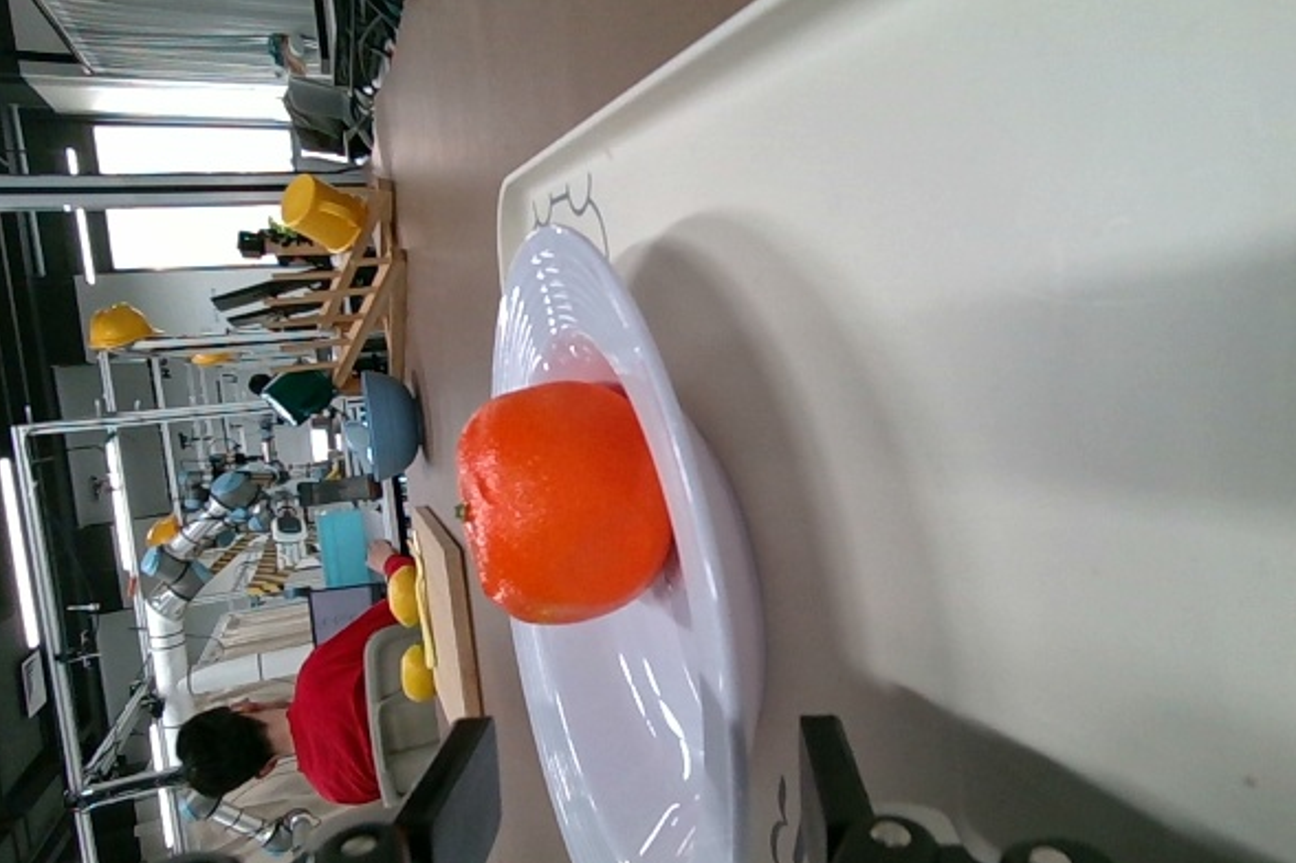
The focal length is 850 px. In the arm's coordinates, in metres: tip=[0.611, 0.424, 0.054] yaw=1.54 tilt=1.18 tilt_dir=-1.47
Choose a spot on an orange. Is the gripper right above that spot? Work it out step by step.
Orange: pixel (568, 531)
Spot straight below the gripper: (726, 731)
Error right in the image ≈ -0.083 m
Error up in the image ≈ 0.017 m
Image right, in the arm's axes = (cos(yaw), sin(yaw)) = (cos(1.54), sin(1.54)) = (0.031, 1.000)
Image up, in the arm's axes = (-sin(yaw), cos(yaw)) = (-1.000, 0.031)
Move = error right × image right + error up × image up = -0.083 × (0.031, 1.000) + 0.017 × (-1.000, 0.031) = (-0.020, -0.082) m
New position = tip + move = (0.611, 0.424) + (-0.020, -0.082) = (0.591, 0.342) m
Distance to move = √((-0.020)² + (-0.082)²) = 0.084 m
Lined up (within 0.02 m)? 0.084 ≥ 0.02, so no
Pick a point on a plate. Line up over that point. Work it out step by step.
Plate: pixel (641, 692)
Spot straight below the gripper: (726, 731)
Error right in the image ≈ -0.122 m
Error up in the image ≈ -0.061 m (as if seen from straight overhead; perspective puts the point's pixel above the landing spot)
Image right, in the arm's axes = (cos(yaw), sin(yaw)) = (cos(1.54), sin(1.54)) = (0.031, 1.000)
Image up, in the arm's axes = (-sin(yaw), cos(yaw)) = (-1.000, 0.031)
Move = error right × image right + error up × image up = -0.122 × (0.031, 1.000) + (-0.061) × (-1.000, 0.031) = (0.057, -0.124) m
New position = tip + move = (0.611, 0.424) + (0.057, -0.124) = (0.668, 0.300) m
Distance to move = √(0.057² + (-0.124)²) = 0.136 m
Already lined up (within 0.02 m)? 0.136 ≥ 0.02, so no
